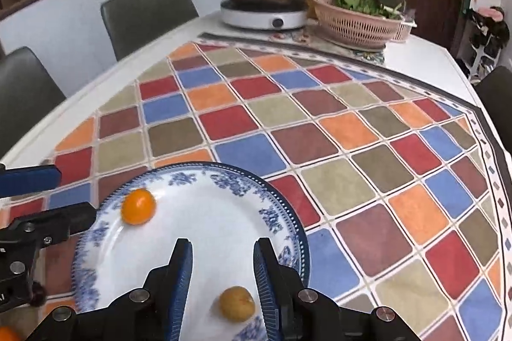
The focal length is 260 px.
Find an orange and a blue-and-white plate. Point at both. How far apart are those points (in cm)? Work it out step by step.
Orange: at (138, 207), depth ≈ 24.3 cm
Blue-and-white plate: at (210, 223), depth ≈ 25.0 cm
Difference in the image plane ≈ 7.1 cm
Depth difference = 25.0 - 24.3 = 0.7 cm
Total distance = √(difference in the image plane² + depth difference²) = √(7.1² + 0.7²) = 7.1 cm
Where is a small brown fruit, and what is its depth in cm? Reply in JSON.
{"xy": [237, 304], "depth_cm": 17.8}
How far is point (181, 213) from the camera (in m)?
0.260
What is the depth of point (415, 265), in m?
0.199
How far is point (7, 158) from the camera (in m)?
0.356
